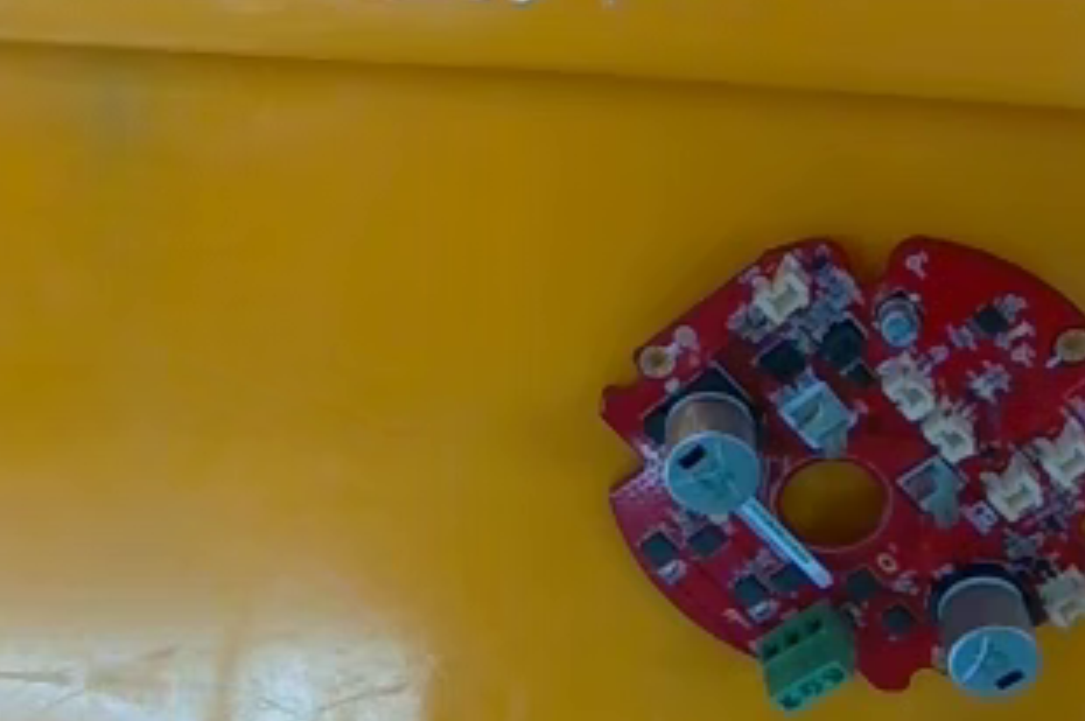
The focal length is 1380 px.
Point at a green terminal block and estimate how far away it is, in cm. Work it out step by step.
Pixel: (813, 652)
Opposite edges: (763, 684), (851, 628)
Span in the image = √((851 − 763)² + (684 − 628)²) = 104 px
Real span ≈ 1.9 cm
Depth = focal length × real span ÷ span in the image = 1380 × 1.9 ÷ 104 = 25.2 cm
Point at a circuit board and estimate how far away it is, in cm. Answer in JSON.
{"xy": [978, 411], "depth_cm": 23.4}
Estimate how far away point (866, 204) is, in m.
0.235
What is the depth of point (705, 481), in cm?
22.9
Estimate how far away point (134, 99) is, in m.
0.228
